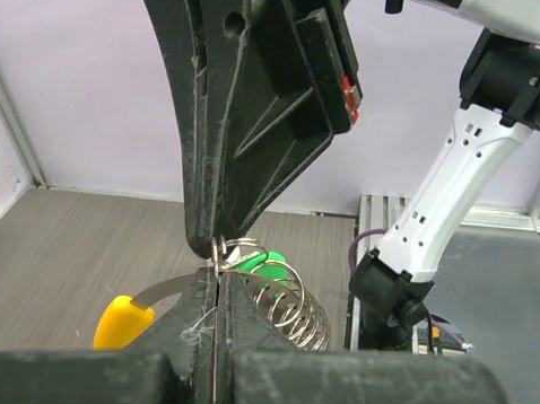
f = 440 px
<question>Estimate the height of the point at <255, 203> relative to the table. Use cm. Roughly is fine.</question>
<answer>44 cm</answer>
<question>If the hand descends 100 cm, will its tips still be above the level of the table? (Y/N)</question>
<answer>N</answer>
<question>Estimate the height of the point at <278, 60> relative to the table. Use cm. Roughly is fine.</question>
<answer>48 cm</answer>
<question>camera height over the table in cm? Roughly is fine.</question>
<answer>54 cm</answer>
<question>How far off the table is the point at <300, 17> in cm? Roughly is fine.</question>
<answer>49 cm</answer>
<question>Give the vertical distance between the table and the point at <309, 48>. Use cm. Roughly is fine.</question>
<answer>48 cm</answer>
